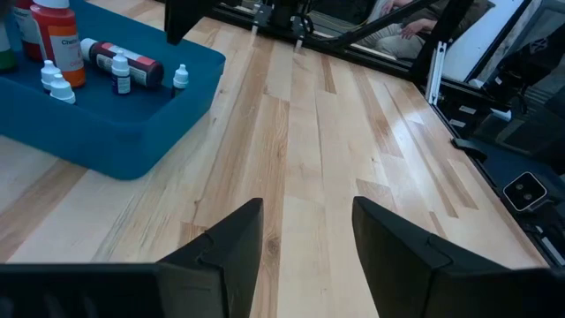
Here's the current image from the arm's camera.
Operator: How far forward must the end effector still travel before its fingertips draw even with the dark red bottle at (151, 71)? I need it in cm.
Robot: 25.4 cm
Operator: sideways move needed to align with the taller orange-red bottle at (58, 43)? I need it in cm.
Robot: left: 23.5 cm
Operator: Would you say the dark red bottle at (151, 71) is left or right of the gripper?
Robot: left
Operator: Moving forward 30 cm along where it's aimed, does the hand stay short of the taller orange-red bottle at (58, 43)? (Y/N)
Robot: N
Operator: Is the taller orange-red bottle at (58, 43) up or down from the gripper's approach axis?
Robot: up
